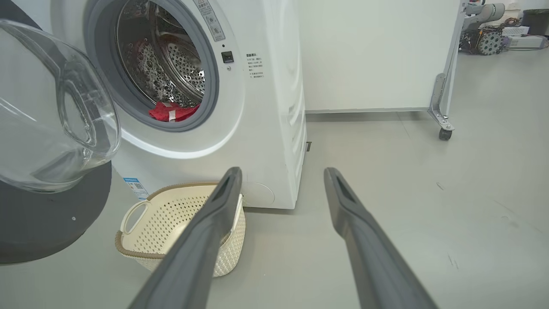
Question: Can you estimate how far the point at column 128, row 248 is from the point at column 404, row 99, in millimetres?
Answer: The estimated distance from the point at column 128, row 248 to the point at column 404, row 99 is 1137 millimetres.

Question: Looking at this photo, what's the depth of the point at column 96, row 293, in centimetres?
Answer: The depth of the point at column 96, row 293 is 51.9 centimetres.

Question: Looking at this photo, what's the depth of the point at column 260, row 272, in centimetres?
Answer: The estimated depth of the point at column 260, row 272 from the camera is 51.6 centimetres.

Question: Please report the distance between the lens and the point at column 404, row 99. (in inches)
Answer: Looking through the camera, the point at column 404, row 99 is about 36.7 inches away.

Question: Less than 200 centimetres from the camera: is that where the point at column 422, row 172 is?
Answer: yes

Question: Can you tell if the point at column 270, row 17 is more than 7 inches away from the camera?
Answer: yes

